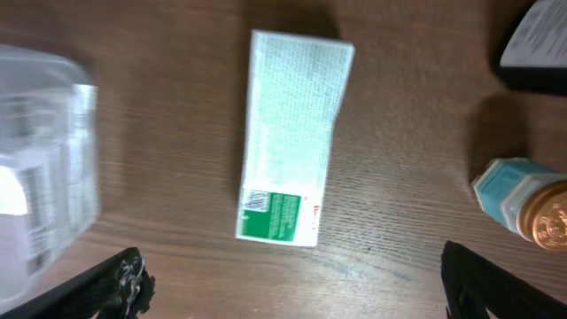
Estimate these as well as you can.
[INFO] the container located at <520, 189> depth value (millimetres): 165
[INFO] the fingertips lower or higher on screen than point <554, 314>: higher
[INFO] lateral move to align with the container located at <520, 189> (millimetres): right by 139
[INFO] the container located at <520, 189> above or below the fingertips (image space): above
